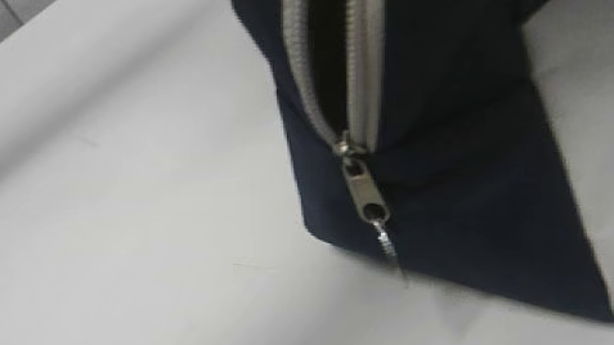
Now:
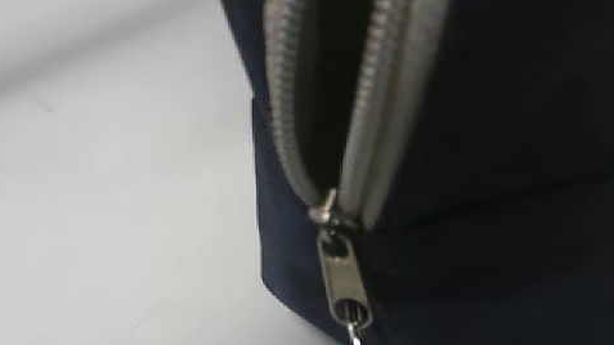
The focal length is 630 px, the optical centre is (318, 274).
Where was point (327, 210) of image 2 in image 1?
[344, 144]
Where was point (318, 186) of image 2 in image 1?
[335, 131]
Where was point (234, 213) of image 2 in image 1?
[268, 187]
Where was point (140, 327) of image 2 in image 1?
[218, 286]
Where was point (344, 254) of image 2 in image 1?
[361, 172]
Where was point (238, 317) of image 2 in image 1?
[291, 262]
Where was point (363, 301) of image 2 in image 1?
[381, 203]
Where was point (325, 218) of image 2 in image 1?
[344, 150]
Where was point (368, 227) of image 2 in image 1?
[372, 149]
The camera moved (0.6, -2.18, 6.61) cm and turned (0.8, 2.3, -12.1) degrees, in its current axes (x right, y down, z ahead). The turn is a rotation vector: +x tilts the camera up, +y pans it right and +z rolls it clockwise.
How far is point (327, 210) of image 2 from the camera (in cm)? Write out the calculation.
Same point in image 1: (344, 144)
Lens distortion: small
Without the rotation = (344, 144) rotated by (-0.8, -2.3, 12.1) degrees = (344, 159)
Shift in y = 159 - 210 = -51 px
Pixels from centre = 159 - 274 = -115 px
Depth = (focal length * move down - pixels from centre * move ahead) / shift = (630 * (-2.18) - (-115) * 6.61) / (-51) = (-1373.4 - (-760.15)) / (-51) = -613.25 / (-51) = 12.0 cm
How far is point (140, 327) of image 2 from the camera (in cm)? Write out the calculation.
Same point in image 1: (218, 286)
Lens distortion: small
Without the rotation = (218, 286) rotated by (-0.8, -2.3, 12.1) degrees = (191, 271)
Shift in y = 271 - 327 = -56 px
Pixels from centre = 271 - 274 = -3 px
Depth = (focal length * move down - pixels from centre * move ahead) / shift = (630 * (-2.18) - (-3) * 6.61) / (-56) = (-1373.4 - (-19.83)) / (-56) = -1353.57 / (-56) = 24.2 cm
